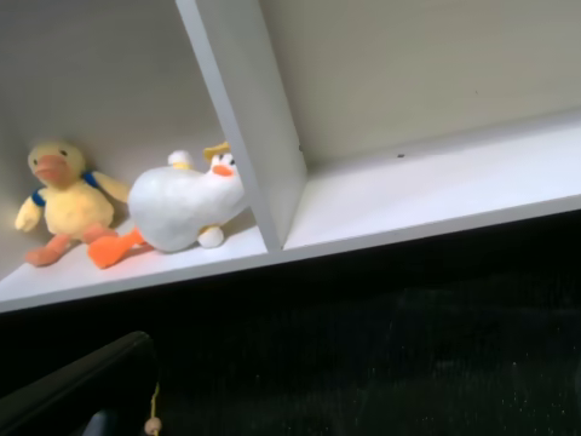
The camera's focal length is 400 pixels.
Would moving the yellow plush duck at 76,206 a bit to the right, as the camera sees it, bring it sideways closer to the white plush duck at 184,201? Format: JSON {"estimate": "yes"}
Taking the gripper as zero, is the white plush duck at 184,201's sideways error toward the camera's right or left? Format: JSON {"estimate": "left"}
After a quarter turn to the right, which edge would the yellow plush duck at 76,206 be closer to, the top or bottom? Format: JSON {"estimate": "top"}
